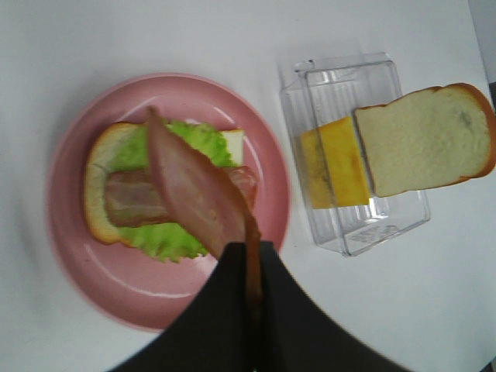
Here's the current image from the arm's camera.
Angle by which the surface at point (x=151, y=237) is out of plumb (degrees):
88°
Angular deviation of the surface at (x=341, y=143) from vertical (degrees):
9°
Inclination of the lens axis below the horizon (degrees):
60°
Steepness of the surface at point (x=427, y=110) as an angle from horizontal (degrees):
80°
